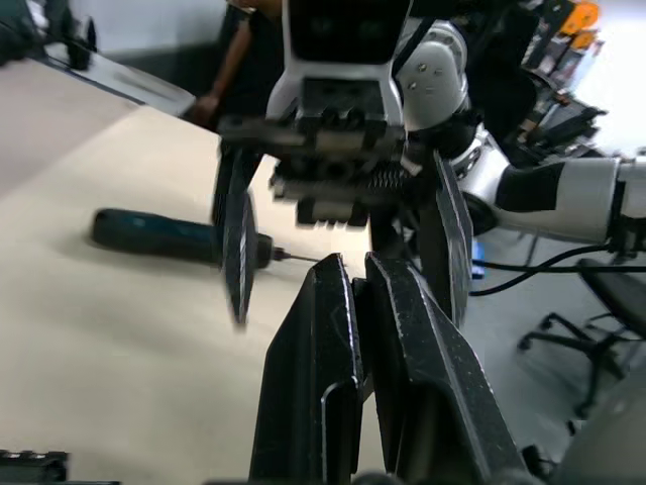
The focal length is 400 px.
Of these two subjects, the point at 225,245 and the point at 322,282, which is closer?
the point at 322,282

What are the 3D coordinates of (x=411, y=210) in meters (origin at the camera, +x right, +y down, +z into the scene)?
(0.039, -0.012, 0.167)

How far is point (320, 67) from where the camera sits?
156 mm

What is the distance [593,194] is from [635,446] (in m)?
0.167

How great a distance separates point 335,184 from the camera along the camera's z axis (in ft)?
0.557

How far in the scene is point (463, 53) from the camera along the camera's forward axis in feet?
0.802

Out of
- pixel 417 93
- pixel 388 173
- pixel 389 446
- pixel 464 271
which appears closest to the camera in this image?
pixel 389 446

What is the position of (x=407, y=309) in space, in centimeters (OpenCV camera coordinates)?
(1.5, 1.2, 6.8)

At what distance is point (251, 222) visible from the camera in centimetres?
15.5

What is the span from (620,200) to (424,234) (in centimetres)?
21.7

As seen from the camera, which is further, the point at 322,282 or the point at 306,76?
the point at 306,76

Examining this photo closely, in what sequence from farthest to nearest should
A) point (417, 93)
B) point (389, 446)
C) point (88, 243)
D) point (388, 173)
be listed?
point (88, 243) → point (417, 93) → point (388, 173) → point (389, 446)

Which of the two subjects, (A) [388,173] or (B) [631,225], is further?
(B) [631,225]

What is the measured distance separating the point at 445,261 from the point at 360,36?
88 millimetres

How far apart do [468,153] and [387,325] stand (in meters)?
0.277

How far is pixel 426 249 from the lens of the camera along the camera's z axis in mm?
147

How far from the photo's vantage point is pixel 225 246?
137 millimetres

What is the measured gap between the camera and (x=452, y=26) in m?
0.241

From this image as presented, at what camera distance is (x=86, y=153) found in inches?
18.44

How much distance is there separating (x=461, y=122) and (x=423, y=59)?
0.063m

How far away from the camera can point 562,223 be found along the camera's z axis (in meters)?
0.301

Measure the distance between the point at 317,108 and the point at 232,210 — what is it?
0.049 meters

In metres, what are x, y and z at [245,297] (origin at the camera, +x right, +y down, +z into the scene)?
(-0.025, 0.020, 0.136)
